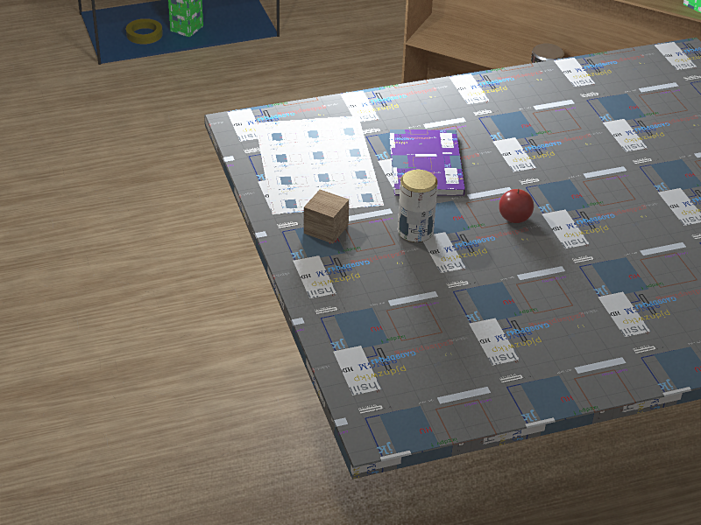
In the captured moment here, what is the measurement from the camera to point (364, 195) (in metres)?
2.62

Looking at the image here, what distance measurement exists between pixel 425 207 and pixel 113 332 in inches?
43.97

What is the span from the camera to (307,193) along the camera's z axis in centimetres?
261.9

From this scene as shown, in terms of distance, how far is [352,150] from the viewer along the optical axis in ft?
8.96

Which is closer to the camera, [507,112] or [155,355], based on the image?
[507,112]

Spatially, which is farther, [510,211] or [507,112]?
[507,112]

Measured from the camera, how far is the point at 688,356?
231.0 cm

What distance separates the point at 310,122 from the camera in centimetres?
279.7

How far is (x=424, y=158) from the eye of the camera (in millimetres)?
2688

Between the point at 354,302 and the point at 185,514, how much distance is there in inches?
29.86

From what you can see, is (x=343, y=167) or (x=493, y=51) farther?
(x=493, y=51)

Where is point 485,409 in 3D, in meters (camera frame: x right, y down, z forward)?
(0.215, 0.233, 2.207)

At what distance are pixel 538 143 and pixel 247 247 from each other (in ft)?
3.38

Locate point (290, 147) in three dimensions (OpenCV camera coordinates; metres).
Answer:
(-0.118, -0.227, 2.731)

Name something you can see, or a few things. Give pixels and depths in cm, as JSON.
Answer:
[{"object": "cube", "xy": [326, 216], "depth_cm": 247.7}, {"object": "book", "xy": [428, 157], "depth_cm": 269.3}]

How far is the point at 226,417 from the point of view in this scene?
3.10m

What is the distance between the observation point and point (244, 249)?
11.612 ft

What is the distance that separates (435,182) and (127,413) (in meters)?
1.03
